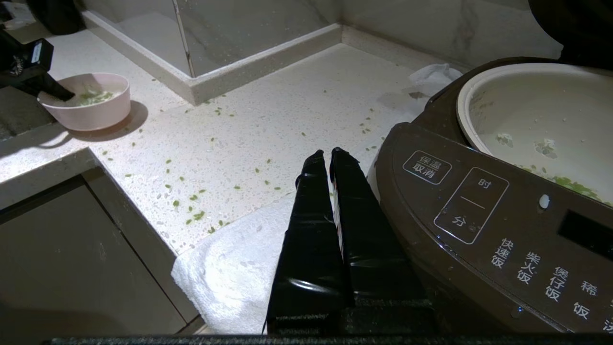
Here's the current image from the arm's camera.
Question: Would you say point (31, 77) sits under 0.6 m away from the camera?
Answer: Yes.

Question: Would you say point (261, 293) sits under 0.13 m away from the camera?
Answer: No.

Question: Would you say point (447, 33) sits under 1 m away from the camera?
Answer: Yes.

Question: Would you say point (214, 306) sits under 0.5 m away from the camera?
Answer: Yes.

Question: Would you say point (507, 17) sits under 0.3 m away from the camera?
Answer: No.

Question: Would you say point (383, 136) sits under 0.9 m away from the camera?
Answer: Yes.

